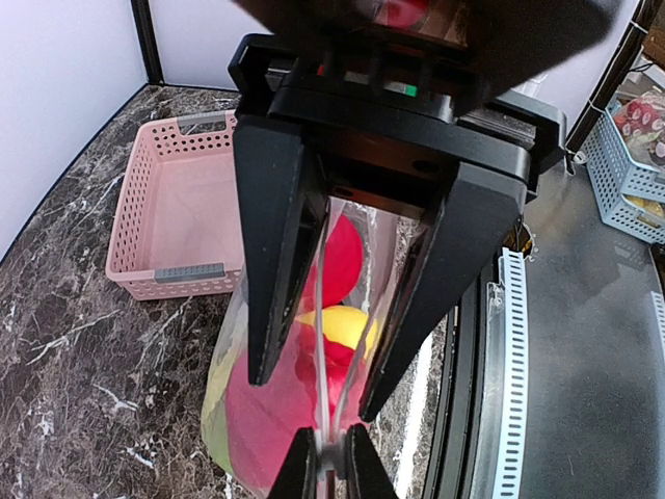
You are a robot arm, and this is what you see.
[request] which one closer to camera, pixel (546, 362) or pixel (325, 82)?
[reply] pixel (325, 82)
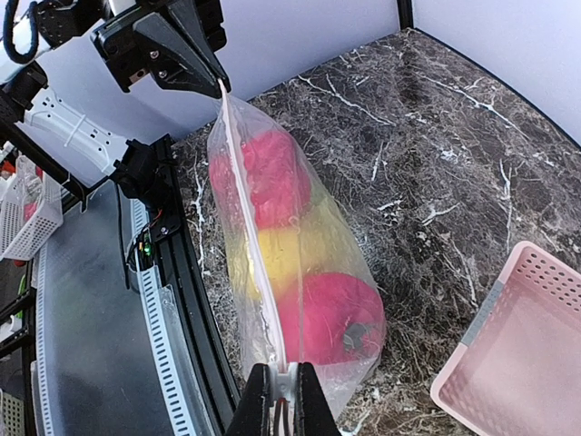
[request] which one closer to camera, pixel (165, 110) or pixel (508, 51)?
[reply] pixel (508, 51)
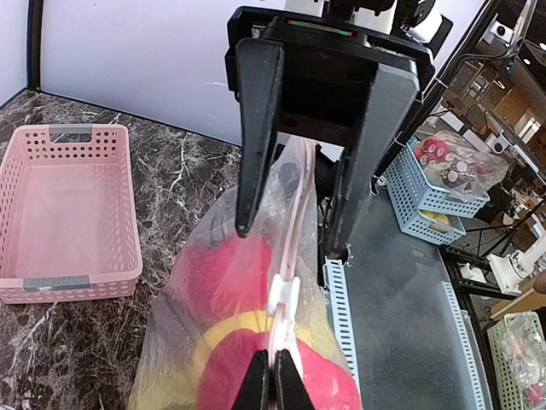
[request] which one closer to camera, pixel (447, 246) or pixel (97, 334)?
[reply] pixel (97, 334)
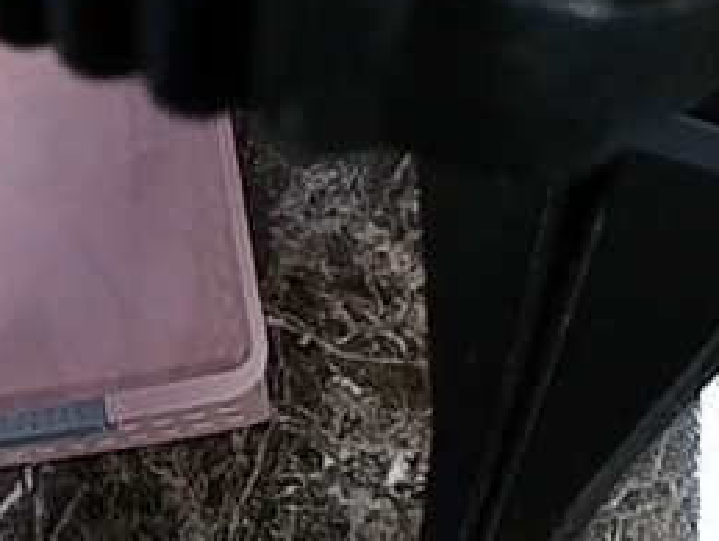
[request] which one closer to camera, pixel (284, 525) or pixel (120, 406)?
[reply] pixel (120, 406)
